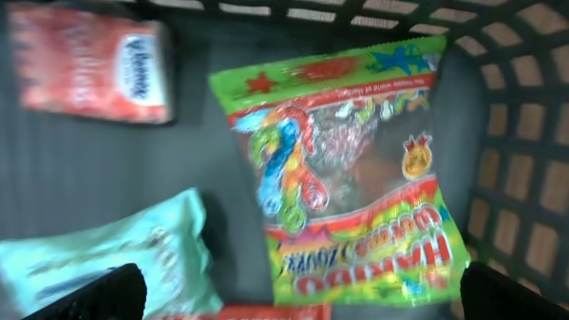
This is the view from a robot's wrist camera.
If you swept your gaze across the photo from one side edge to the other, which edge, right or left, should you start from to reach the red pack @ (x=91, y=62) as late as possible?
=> right
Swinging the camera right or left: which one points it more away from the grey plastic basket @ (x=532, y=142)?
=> left
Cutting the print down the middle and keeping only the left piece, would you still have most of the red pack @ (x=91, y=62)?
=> yes
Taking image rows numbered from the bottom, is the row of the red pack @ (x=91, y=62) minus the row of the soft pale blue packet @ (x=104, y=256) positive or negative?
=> positive
